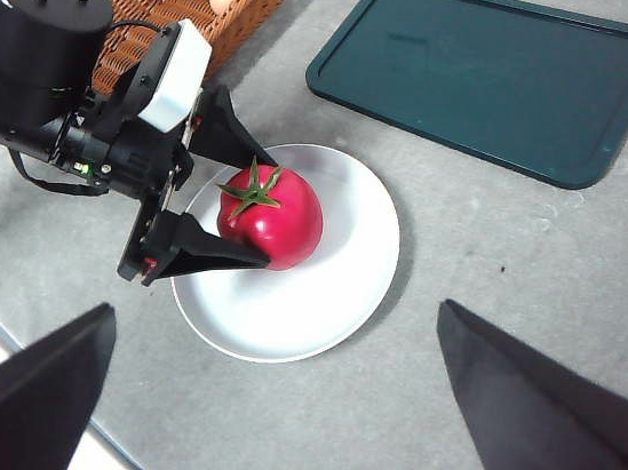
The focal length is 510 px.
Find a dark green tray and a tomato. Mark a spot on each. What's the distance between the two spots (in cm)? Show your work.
Dark green tray: at (521, 86), depth ≈ 42.9 cm
Tomato: at (271, 213), depth ≈ 35.9 cm
Difference in the image plane ≈ 23.0 cm
Depth difference = 42.9 − 35.9 = 7.0 cm
Straight-line distance = √(difference in the image plane² + depth difference²) = √(23.0² + 7.0²) = 24.0 cm
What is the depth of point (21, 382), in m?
0.085
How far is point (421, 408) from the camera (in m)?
0.334
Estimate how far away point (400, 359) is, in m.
0.353
